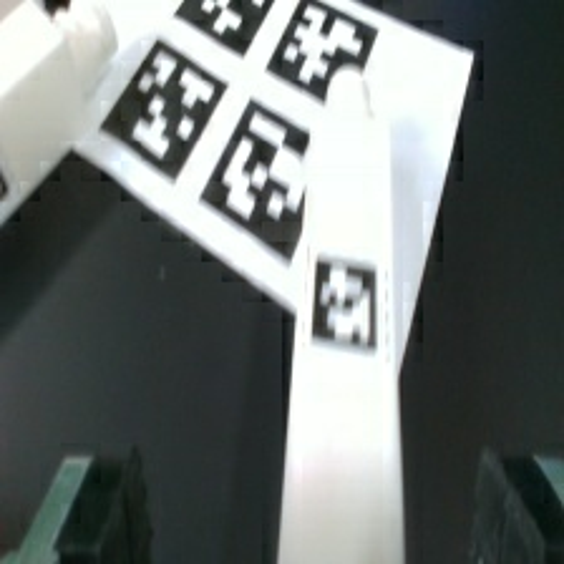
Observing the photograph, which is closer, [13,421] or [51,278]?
[13,421]

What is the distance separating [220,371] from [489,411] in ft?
0.327

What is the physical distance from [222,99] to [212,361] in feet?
0.295

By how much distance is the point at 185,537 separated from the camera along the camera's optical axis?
13.0cm

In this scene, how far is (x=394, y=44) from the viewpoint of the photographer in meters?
0.224

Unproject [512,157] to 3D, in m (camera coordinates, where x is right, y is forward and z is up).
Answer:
(0.109, 0.192, 0.033)

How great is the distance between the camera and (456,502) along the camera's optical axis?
134mm

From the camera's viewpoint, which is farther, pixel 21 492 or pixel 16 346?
pixel 16 346

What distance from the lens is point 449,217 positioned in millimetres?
179

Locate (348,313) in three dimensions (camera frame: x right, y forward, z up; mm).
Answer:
(20, 124, -6)

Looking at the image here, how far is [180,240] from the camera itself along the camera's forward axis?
0.175 metres

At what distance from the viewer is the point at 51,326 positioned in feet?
0.526

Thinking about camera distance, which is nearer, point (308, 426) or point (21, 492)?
point (308, 426)

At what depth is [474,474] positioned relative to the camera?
0.137 m

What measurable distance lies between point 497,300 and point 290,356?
85 millimetres

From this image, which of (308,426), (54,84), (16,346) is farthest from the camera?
(54,84)

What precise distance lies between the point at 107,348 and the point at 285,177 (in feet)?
0.288

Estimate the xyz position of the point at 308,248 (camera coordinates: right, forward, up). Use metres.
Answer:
(0.008, 0.134, 0.006)

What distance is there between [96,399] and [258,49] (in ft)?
0.443

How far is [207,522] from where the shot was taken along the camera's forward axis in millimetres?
132

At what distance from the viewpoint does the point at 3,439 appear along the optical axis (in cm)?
14.3

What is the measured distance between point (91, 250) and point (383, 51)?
0.526 ft

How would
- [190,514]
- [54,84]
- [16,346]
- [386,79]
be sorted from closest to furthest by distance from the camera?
1. [190,514]
2. [16,346]
3. [54,84]
4. [386,79]
